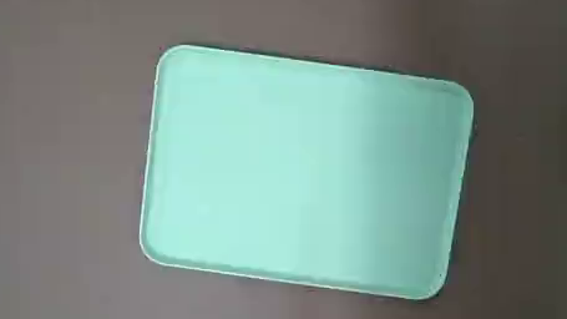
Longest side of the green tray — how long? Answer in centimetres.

38.6 cm.

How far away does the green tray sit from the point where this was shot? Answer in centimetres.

59.5 cm.

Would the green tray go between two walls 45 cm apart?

Yes.

